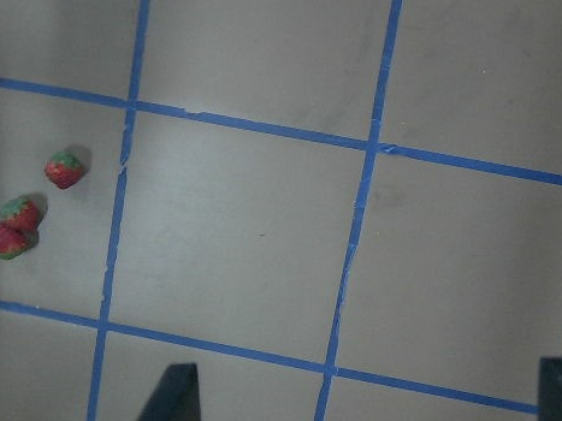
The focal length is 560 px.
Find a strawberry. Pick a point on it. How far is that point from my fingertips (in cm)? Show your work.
Where the fingertips would meet: at (365, 373), depth ≈ 16.0 cm
Strawberry: at (63, 170), depth ≈ 54.2 cm
Forward = object depth - fingertip depth = 54.2 - 16.0 = 38.2 cm
Right of the fingertips ≈ -26.4 cm
Down from the fingertips ≈ -6.0 cm
Total distance = sqrt(forward^2 + right^2 + down^2) = sqrt(38.2^2 + (-26.4)^2 + (-6.0)^2) = 46.8 cm
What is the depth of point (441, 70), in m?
0.54
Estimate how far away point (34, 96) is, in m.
0.56
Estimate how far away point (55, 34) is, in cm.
55.5
